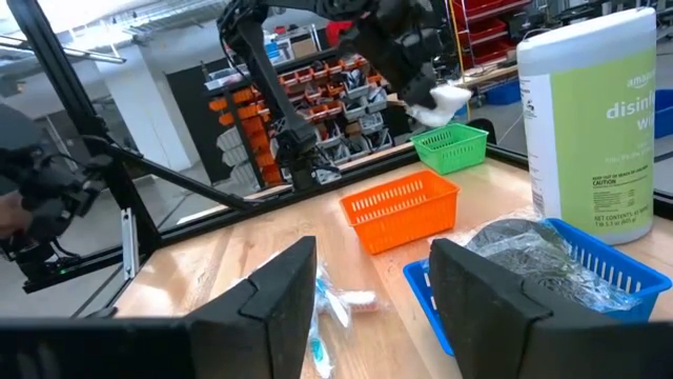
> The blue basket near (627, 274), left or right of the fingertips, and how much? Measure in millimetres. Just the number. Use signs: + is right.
196
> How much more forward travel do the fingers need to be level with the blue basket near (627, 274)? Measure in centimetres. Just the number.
11.0
